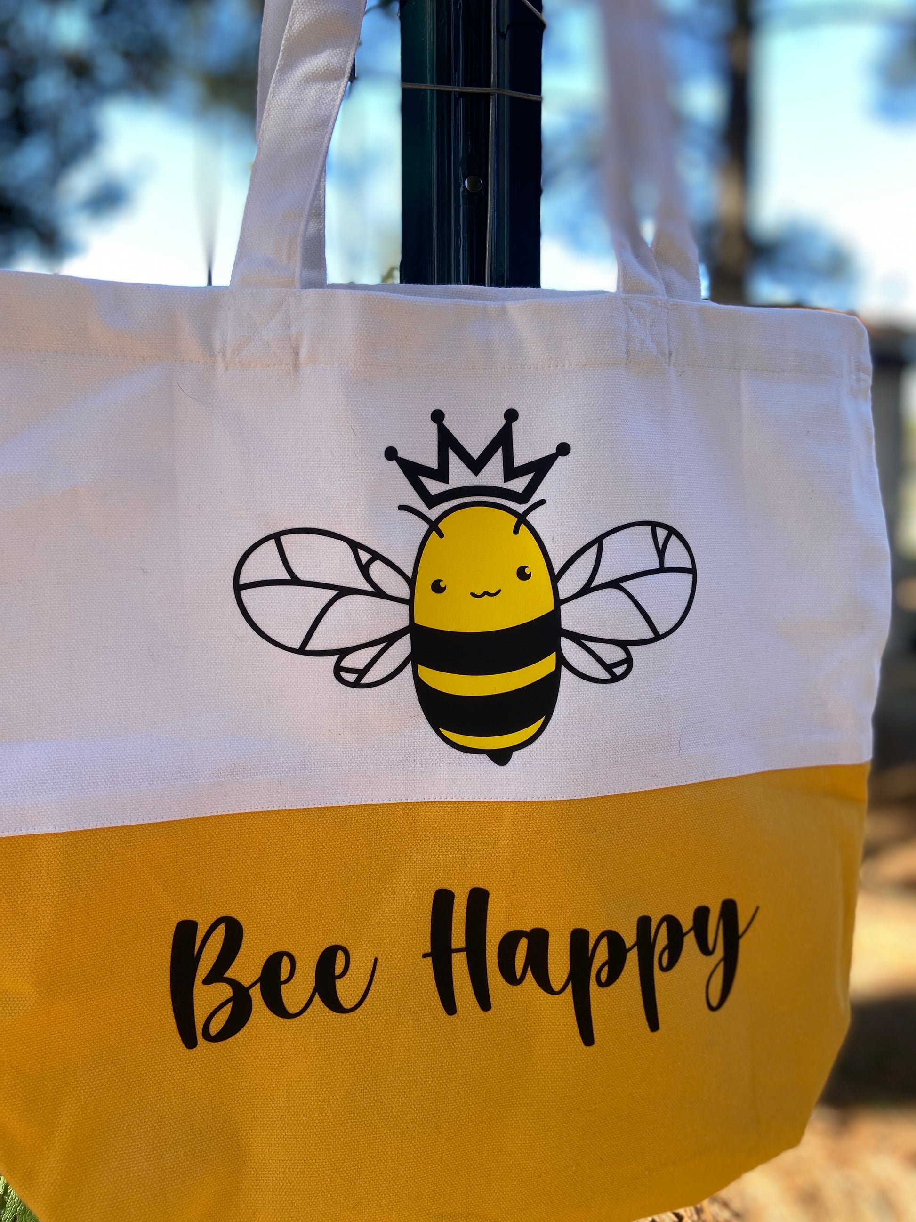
For the printed bee graphic, the width is 180 mm.
The printed bee graphic is at a depth of 596 mm.
